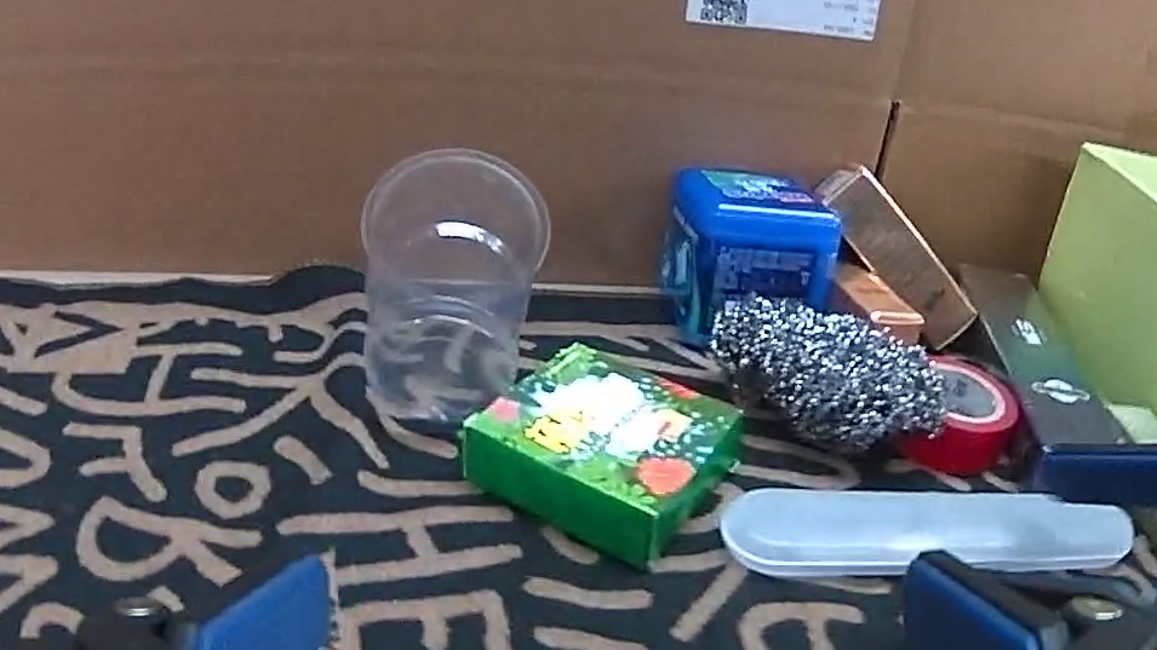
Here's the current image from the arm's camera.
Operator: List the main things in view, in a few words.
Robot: Cup, boxes, blue container, scourer, tape, pale case
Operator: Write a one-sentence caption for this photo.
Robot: Assorted household items sit on a patterned cloth in front of a cardboard backdrop.
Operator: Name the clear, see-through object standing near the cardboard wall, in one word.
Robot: Cup
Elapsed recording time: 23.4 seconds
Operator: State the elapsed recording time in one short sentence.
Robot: The elapsed recording time is 23.4 seconds.
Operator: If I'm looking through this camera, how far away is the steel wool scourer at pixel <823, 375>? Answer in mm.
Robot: As far as I can tell, the steel wool scourer at pixel <823, 375> is 276 mm from the camera.
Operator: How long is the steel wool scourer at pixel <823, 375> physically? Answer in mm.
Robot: Measured along its longest side, the steel wool scourer at pixel <823, 375> is about 81 mm.
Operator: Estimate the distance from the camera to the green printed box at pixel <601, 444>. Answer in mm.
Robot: Looking through the camera, the green printed box at pixel <601, 444> is about 248 mm away.
